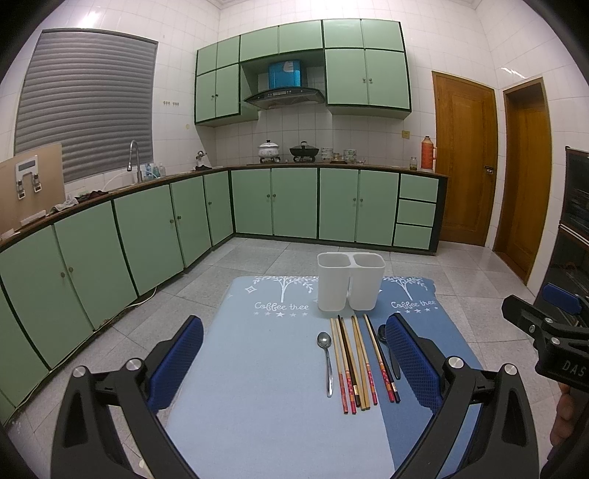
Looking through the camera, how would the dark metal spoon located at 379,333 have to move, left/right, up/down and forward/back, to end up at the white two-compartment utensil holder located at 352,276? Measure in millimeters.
52 millimeters to the left, 118 millimeters up, 49 millimeters forward

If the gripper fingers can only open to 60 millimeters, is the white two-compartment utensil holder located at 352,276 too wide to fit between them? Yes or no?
yes

